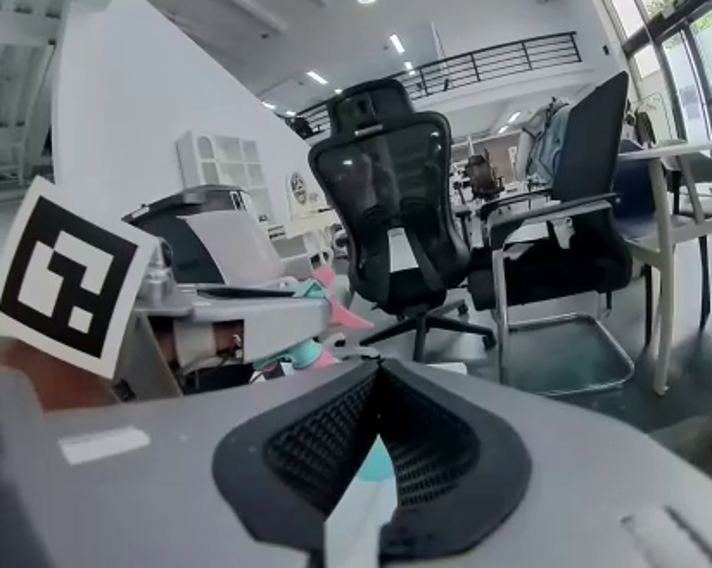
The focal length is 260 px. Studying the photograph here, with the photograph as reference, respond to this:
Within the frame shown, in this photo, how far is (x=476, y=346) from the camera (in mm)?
1152

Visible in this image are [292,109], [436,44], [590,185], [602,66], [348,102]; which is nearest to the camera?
[590,185]

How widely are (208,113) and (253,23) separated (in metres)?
3.93

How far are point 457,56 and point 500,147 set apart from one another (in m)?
2.22

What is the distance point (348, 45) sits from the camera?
14.131ft

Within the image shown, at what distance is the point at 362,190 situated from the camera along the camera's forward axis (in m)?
0.88

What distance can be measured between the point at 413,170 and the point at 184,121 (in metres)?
2.72

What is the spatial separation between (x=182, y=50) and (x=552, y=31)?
6150 mm

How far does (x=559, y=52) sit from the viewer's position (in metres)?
2.79

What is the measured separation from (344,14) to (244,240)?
6014 mm

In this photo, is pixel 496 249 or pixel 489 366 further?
pixel 489 366

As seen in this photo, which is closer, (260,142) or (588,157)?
(588,157)

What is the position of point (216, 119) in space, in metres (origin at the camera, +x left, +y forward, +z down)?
(1.709, 2.534, -1.863)

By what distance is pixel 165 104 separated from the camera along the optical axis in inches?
74.21

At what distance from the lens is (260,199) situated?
9.779 ft

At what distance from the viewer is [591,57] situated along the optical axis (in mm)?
2373

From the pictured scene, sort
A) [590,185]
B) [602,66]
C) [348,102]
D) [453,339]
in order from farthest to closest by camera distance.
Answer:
[602,66] > [453,339] > [348,102] > [590,185]

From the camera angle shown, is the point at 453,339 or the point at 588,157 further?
the point at 453,339

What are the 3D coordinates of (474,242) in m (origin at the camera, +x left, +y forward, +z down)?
(-0.529, 1.083, -0.175)

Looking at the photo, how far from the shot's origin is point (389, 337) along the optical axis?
1.26 metres

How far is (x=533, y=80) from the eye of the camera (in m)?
3.17

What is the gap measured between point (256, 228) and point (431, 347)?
105.7 cm

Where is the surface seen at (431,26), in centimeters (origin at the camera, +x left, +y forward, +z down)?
(-147.9, 363.8, -527.6)
